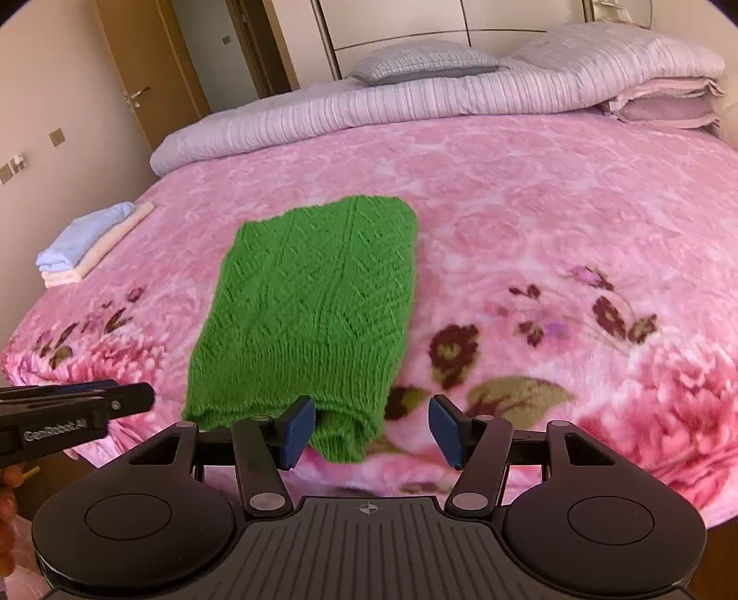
| depth of the surface at <497, 432> | 9 centimeters. |
| d(the surface at <242, 465>, the surface at <432, 445>) | 18 centimeters. |
| the surface at <591, 134> distance from viewpoint | 58 centimeters. |
| Euclidean the surface at <591, 134>–the surface at <451, 329> | 68 centimeters. |
| estimated depth of the surface at <242, 465> | 7 centimeters. |
